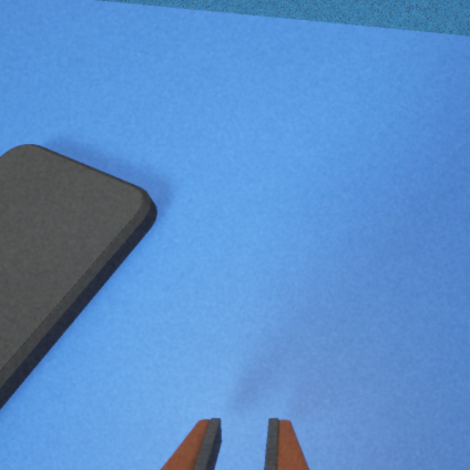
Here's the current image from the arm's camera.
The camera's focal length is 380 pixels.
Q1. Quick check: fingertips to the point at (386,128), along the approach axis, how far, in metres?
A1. ~0.067 m

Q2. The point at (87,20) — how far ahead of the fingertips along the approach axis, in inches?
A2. ~5.7 in

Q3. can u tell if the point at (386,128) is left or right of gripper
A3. Right

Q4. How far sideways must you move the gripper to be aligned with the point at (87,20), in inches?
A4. 3.7 in left

